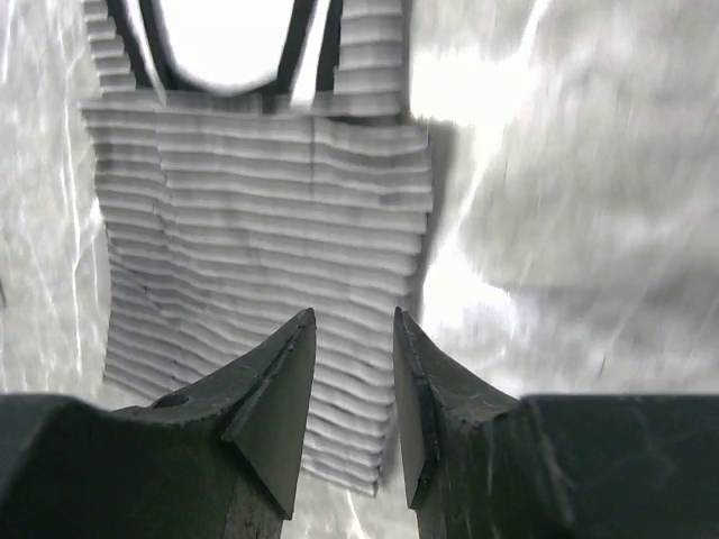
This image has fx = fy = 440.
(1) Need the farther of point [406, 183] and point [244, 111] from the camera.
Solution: Point [244, 111].
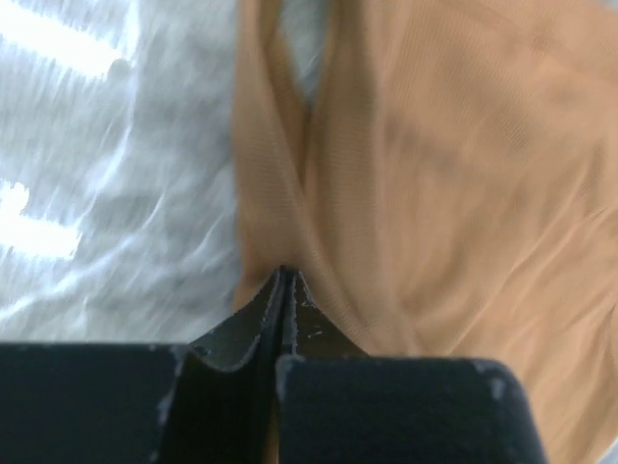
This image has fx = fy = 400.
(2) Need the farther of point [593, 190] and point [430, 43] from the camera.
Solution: Point [593, 190].
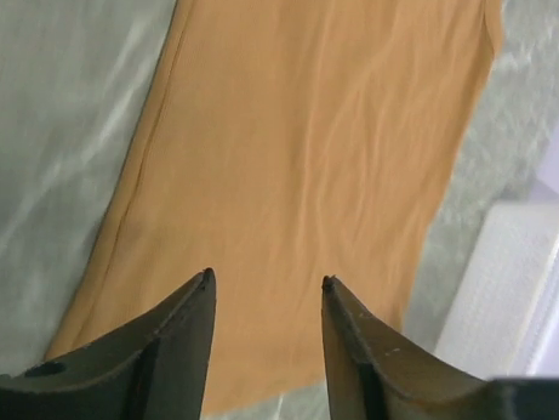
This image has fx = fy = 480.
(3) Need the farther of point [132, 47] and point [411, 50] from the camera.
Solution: Point [411, 50].
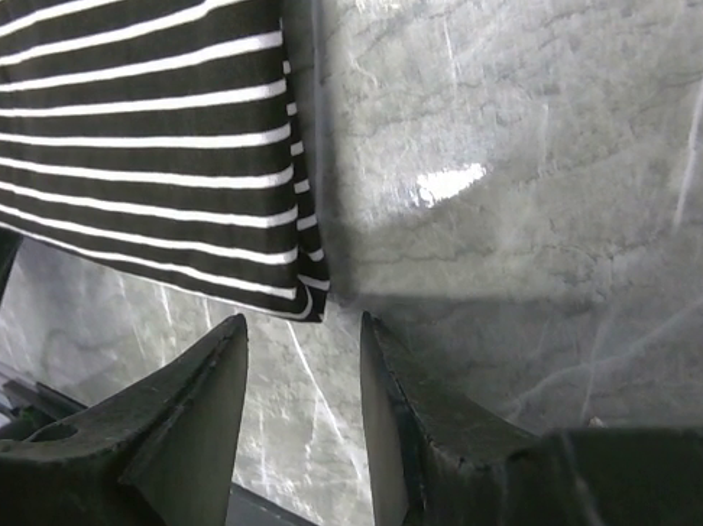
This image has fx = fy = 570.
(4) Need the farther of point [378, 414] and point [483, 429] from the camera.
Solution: Point [378, 414].
